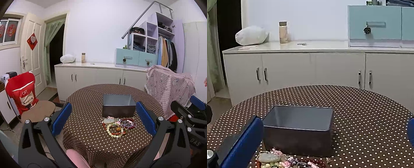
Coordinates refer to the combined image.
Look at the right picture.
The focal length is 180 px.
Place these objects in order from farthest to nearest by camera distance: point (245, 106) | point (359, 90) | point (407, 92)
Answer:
point (407, 92) → point (359, 90) → point (245, 106)

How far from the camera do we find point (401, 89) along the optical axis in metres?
1.095

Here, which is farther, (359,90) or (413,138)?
(359,90)

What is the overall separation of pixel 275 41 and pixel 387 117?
1.434 metres

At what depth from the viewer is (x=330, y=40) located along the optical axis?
1.564 meters

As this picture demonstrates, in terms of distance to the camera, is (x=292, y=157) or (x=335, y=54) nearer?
(x=292, y=157)

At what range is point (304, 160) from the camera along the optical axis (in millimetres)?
324

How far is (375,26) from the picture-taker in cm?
109.7

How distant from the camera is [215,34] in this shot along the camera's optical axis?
7.839ft

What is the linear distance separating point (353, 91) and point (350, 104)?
4.09 inches

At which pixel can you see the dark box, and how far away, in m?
[298,129], 0.325 m

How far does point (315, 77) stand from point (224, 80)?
1930mm

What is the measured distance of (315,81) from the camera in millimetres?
1238

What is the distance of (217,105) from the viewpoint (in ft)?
6.954

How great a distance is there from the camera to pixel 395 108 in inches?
18.95

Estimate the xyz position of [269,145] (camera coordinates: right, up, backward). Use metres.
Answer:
(-0.090, -0.132, -0.359)

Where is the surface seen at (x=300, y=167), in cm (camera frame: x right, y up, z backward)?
(-2.3, -15.7, -31.3)

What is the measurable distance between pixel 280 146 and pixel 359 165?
0.159 metres
